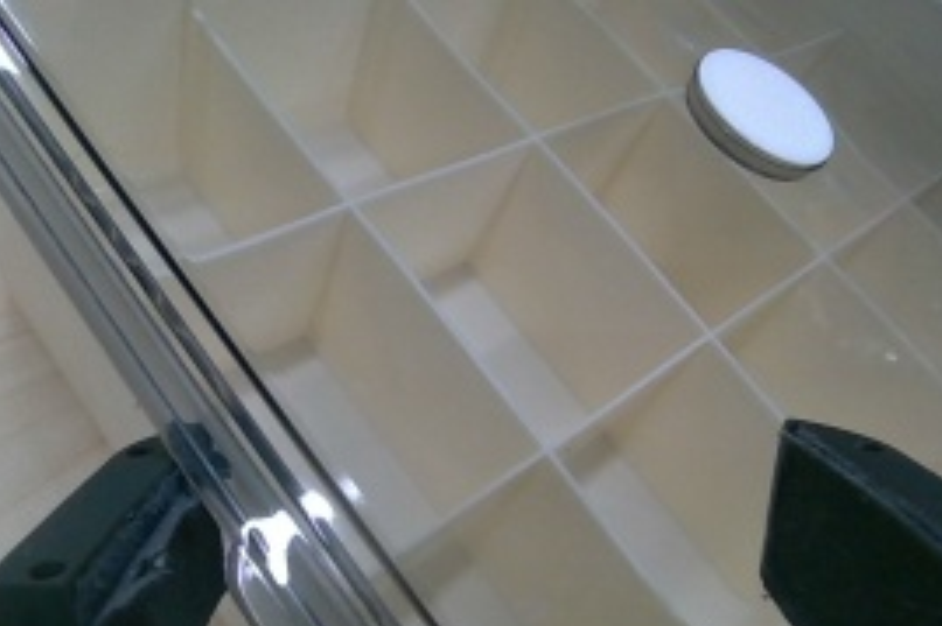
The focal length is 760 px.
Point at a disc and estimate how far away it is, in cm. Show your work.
Location: (758, 110)
Edges: (698, 66), (821, 165)
Size in the image = √((821 − 698)² + (165 − 66)²) = 158 px
Actual size ≈ 3.4 cm
Distance = focal length × actual size / size in the image = 760 × 3.4 / 158 = 16.4 cm
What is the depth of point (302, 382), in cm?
18.3
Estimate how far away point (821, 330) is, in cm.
20.8
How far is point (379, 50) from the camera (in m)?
0.20
